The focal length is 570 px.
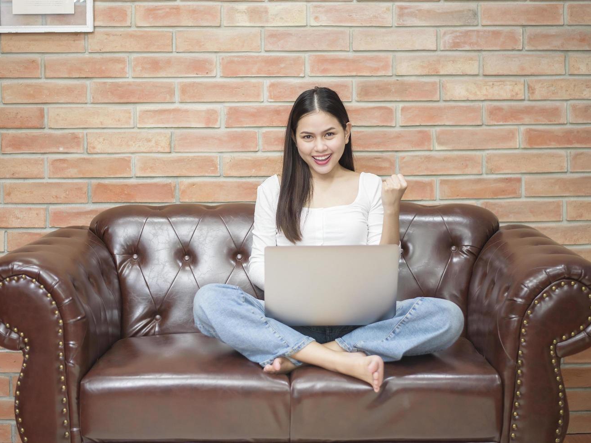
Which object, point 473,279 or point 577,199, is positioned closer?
point 473,279

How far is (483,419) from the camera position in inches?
56.0

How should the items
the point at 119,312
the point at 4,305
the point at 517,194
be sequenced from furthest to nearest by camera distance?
1. the point at 517,194
2. the point at 119,312
3. the point at 4,305

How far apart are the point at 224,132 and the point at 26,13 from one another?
2.77 ft

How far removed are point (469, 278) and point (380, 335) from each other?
528 mm

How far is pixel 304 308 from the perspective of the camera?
4.63 ft

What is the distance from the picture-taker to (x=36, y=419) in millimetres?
1425

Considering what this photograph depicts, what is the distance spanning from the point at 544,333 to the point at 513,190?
0.91 meters

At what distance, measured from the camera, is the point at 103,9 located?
2.10 metres

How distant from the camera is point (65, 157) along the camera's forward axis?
215cm

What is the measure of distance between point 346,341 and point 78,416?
713 mm

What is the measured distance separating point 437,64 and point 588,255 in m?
0.94

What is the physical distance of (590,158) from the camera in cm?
218

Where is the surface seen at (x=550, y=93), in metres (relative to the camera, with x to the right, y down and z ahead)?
(0.97, -0.49, 2.16)

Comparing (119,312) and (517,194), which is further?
(517,194)

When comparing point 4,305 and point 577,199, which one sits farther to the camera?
point 577,199

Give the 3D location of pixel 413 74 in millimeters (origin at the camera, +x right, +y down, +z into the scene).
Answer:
(448, -557, 2151)

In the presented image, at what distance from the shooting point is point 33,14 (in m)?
2.09

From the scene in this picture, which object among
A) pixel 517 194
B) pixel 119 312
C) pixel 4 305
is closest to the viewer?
pixel 4 305

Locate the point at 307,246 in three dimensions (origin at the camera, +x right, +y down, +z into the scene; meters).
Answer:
(0.03, 0.06, 1.31)

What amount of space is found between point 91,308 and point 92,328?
0.06 metres

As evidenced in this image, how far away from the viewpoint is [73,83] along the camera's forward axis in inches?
83.6

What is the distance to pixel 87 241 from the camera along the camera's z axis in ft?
5.97
